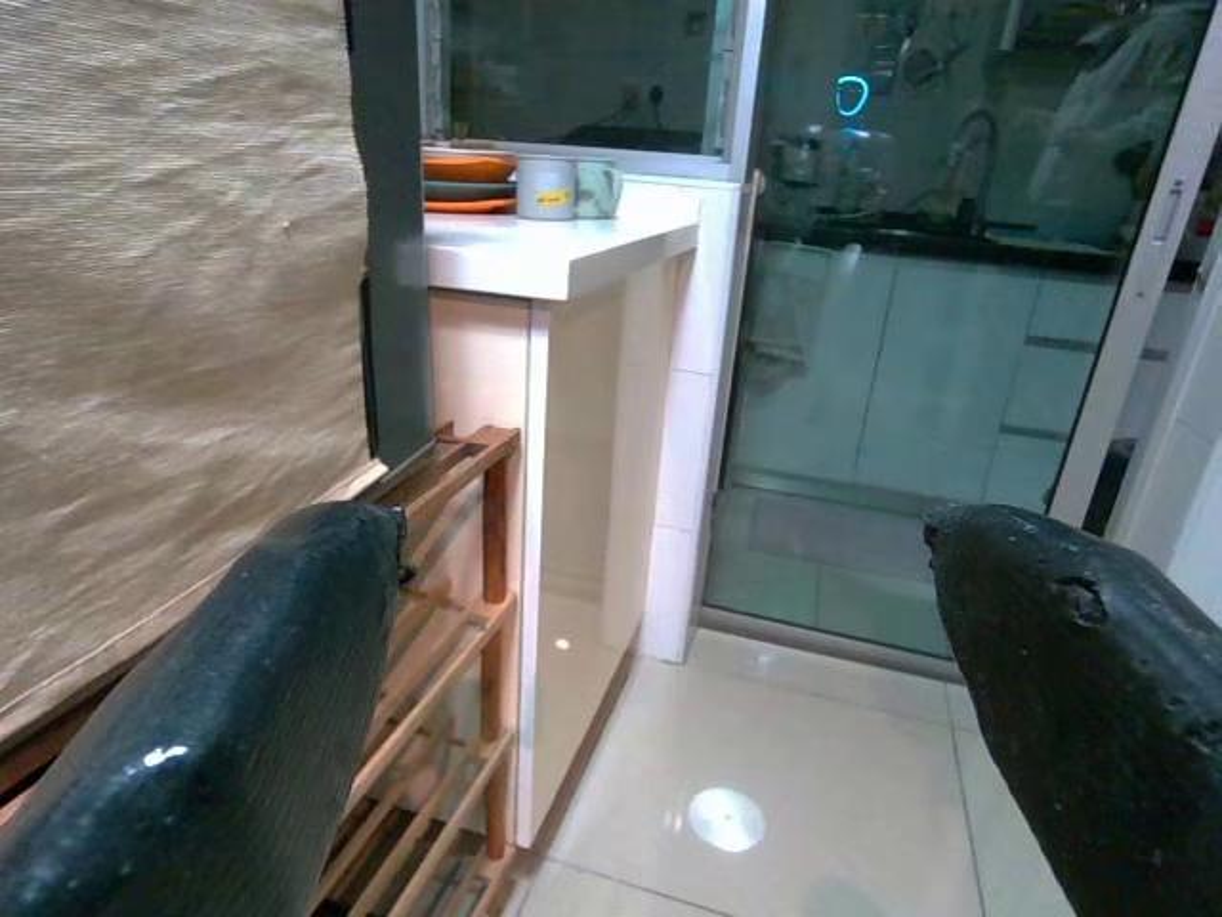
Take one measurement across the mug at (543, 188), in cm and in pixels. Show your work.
True size ≈ 7.3 cm
Endpoints: (518, 188), (575, 188)
Size in the image = 575 - 518 = 57 px
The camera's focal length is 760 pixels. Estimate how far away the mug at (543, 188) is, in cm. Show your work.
Distance from the camera = focal length × true size / size in the image = 760 × 7.3 / 57 = 97.3 cm
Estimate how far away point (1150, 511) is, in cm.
107.3
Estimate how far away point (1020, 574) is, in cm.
7.7
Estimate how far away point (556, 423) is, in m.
0.74
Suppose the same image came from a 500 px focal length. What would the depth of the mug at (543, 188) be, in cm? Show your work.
Distance from the camera = focal length × true size / size in the image = 500 × 7.3 / 57 = 64.0 cm
